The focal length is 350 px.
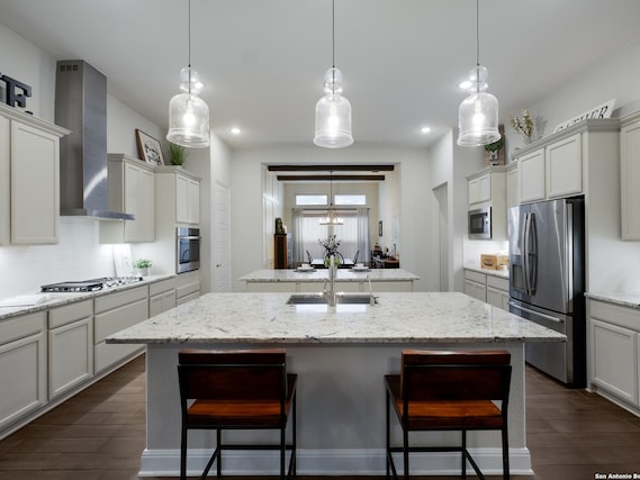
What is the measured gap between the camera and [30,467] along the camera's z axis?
83.5 inches

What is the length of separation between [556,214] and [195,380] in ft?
10.5

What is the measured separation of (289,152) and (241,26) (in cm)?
366

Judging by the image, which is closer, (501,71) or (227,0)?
(227,0)

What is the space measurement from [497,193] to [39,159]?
4.98m

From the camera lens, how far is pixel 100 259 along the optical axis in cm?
410

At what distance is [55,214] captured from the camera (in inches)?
120

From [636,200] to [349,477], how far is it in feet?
9.89

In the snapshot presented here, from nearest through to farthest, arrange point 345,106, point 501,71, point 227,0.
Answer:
1. point 345,106
2. point 227,0
3. point 501,71

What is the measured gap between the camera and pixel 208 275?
5482mm

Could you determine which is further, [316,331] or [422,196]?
[422,196]

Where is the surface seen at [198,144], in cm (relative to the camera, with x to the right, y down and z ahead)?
(-84, -66, 245)

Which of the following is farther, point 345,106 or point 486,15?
point 486,15

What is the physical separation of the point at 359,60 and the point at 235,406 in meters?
3.17

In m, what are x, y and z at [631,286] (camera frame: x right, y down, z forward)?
(2.69, 0.40, 2.91)

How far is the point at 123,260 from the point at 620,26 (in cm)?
562

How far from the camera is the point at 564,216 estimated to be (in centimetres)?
297

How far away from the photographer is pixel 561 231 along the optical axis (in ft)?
9.80

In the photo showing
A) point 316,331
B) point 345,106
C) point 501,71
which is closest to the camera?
point 316,331

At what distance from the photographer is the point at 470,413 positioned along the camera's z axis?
1506mm

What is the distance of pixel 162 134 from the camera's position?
18.3 feet

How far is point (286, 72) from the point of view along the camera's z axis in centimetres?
365

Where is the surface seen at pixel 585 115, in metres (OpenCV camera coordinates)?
(2.75, -1.29, 3.51)
